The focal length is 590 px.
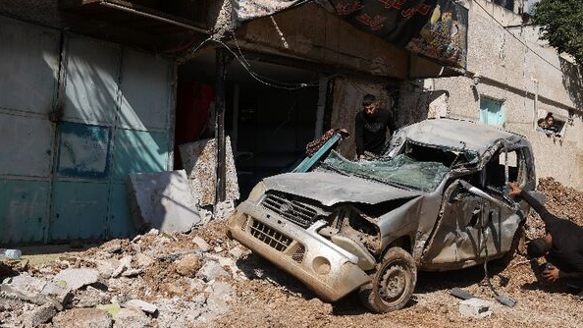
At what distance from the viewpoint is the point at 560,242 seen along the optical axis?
651cm

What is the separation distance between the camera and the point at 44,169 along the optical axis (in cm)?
785

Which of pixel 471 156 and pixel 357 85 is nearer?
pixel 471 156

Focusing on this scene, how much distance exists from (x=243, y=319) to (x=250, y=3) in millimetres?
4823

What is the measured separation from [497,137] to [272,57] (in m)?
4.17

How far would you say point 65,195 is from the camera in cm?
807

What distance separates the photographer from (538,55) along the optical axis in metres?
16.5

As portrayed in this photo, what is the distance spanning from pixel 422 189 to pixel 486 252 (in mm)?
1515

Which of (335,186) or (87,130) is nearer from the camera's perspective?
(335,186)

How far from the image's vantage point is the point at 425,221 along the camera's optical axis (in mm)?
5940

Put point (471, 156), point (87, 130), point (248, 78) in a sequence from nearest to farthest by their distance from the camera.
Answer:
point (471, 156), point (87, 130), point (248, 78)

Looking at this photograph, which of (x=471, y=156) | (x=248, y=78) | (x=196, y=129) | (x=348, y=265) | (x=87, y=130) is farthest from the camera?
(x=248, y=78)

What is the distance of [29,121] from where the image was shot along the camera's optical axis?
771cm

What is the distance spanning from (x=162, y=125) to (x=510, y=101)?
32.2 ft

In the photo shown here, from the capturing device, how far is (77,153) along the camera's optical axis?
322 inches

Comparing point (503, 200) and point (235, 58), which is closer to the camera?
point (503, 200)

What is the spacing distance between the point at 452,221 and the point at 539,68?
12.0m

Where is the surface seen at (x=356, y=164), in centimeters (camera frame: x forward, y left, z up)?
(687, -77, -1)

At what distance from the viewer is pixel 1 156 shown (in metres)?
7.46

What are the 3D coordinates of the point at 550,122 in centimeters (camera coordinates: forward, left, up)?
(1689, -758, 122)

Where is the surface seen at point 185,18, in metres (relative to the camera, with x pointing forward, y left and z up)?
(8.74, 1.53, 2.12)

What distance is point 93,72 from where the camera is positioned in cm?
831

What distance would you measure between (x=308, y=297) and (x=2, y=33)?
16.4 ft
